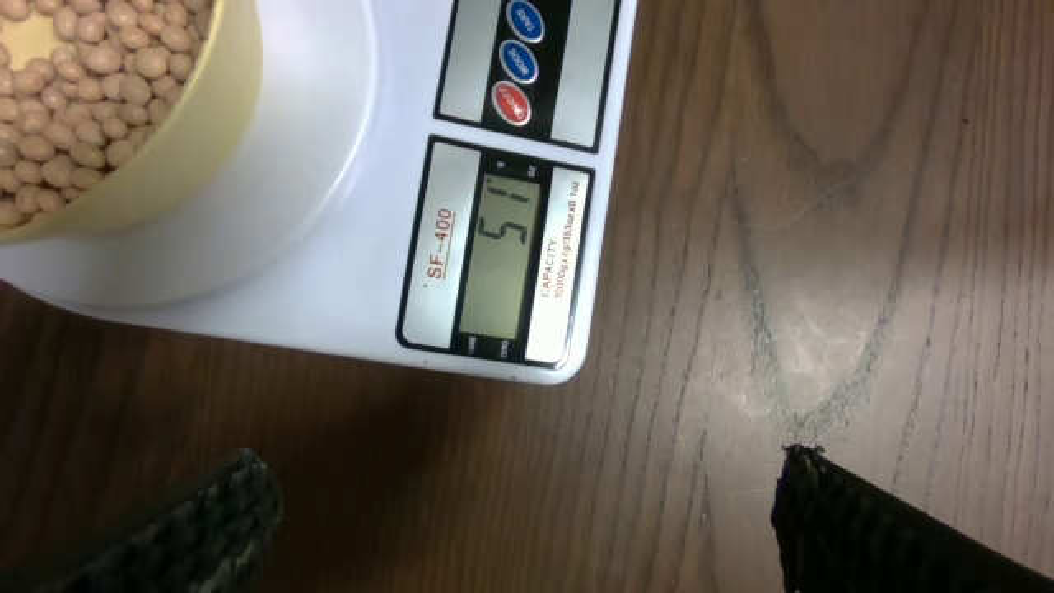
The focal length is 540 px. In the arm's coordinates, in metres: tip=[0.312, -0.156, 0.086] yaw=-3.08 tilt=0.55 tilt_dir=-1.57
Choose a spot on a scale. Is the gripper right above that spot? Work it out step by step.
Scale: pixel (386, 239)
Going straight down, the gripper lands at: (515, 415)
Error right in the picture ≈ -0.042 m
Error up in the picture ≈ 0.058 m
Picture right, in the arm's axes = (cos(yaw), sin(yaw)) = (cos(-3.08), sin(-3.08)) = (-0.998, -0.062)
Picture up, in the arm's axes = (-sin(yaw), cos(yaw)) = (0.062, -0.998)
Move = error right × picture right + error up × picture up = -0.042 × (-0.998, -0.062) + 0.058 × (0.062, -0.998) = (0.046, -0.055) m
Goal = tip + move = (0.312, -0.156) + (0.046, -0.055) = (0.358, -0.211) m
Distance to move = √(0.046² + (-0.055)²) = 0.072 m
Lined up (within 0.02 m)? 0.072 ≥ 0.02, so no
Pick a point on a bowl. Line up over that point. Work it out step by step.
Bowl: pixel (188, 149)
Going straight down, the gripper lands at: (515, 415)
Error right in the picture ≈ -0.076 m
Error up in the picture ≈ 0.068 m
Picture right, in the arm's axes = (cos(yaw), sin(yaw)) = (cos(-3.08), sin(-3.08)) = (-0.998, -0.062)
Picture up, in the arm's axes = (-sin(yaw), cos(yaw)) = (0.062, -0.998)
Move = error right × picture right + error up × picture up = -0.076 × (-0.998, -0.062) + 0.068 × (0.062, -0.998) = (0.080, -0.063) m
Goal = tip + move = (0.312, -0.156) + (0.080, -0.063) = (0.392, -0.219) m
Distance to move = √(0.080² + (-0.063)²) = 0.102 m
Lined up to begin with (within 0.02 m)? 0.102 ≥ 0.02, so no
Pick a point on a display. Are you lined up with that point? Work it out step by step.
Display: pixel (503, 239)
Going straight down, the gripper lands at: (515, 415)
Error right in the picture ≈ -0.005 m
Error up in the picture ≈ 0.059 m
Picture right, in the arm's axes = (cos(yaw), sin(yaw)) = (cos(-3.08), sin(-3.08)) = (-0.998, -0.062)
Picture up, in the arm's axes = (-sin(yaw), cos(yaw)) = (0.062, -0.998)
Move = error right × picture right + error up × picture up = -0.005 × (-0.998, -0.062) + 0.059 × (0.062, -0.998) = (0.009, -0.059) m
Goal = tip + move = (0.312, -0.156) + (0.009, -0.059) = (0.321, -0.215) m
Distance to move = √(0.009² + (-0.059)²) = 0.060 m
Lined up (within 0.02 m)? 0.060 ≥ 0.02, so no
